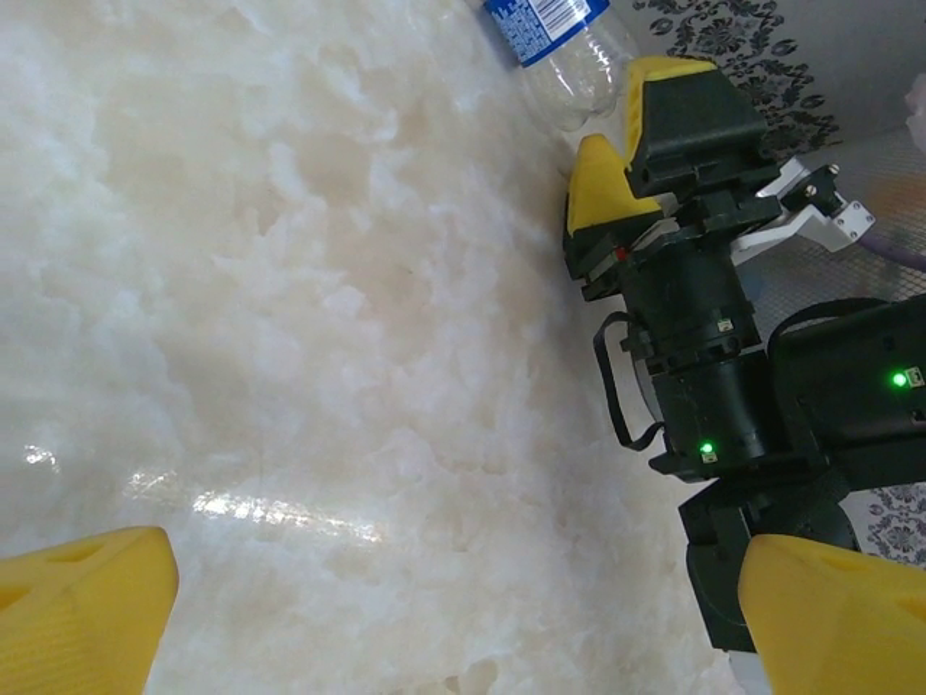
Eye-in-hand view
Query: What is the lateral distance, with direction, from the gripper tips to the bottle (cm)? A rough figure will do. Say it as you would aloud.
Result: Right: six centimetres.
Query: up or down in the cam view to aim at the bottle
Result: Up.
